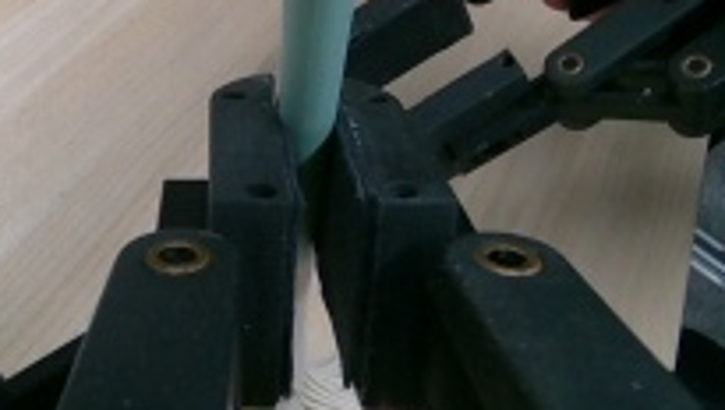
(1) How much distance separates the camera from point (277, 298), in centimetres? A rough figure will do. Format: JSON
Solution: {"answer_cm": 8}
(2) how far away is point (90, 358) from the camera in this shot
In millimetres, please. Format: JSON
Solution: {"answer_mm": 61}
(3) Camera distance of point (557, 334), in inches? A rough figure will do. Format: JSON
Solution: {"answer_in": 3}
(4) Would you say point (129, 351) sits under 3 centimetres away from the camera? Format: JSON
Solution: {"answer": false}
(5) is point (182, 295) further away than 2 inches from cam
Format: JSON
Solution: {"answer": true}
